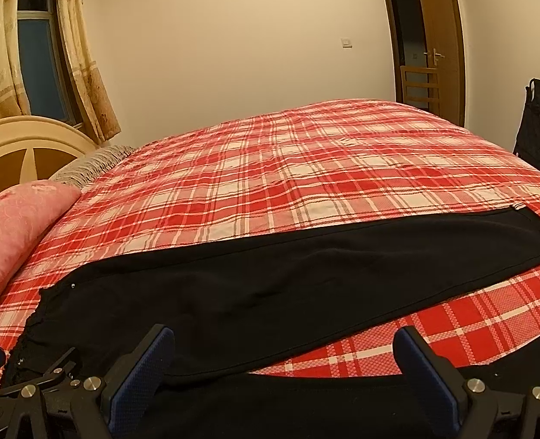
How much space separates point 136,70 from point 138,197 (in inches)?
61.35

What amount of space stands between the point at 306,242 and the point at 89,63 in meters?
1.995

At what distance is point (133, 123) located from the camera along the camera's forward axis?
1.743 m

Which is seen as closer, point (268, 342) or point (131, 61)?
point (268, 342)

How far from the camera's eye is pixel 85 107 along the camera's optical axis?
4.476 feet

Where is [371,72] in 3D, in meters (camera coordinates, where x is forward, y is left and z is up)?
(1.977, -0.853, 1.320)

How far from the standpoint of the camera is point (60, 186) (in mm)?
698

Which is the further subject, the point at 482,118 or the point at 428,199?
the point at 482,118

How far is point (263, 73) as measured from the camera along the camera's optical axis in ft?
6.095

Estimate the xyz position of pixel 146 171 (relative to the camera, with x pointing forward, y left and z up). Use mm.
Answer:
(816, 407, 167)

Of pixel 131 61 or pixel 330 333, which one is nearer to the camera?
pixel 330 333

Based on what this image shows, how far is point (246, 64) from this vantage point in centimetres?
179.5

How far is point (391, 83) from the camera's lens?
2.042 metres

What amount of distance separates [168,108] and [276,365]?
2.013 m

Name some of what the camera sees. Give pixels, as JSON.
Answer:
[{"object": "open door", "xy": [435, 36]}]

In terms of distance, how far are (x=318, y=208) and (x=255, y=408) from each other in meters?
0.313

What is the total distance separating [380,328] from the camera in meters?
0.218

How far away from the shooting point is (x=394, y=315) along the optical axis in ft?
0.730
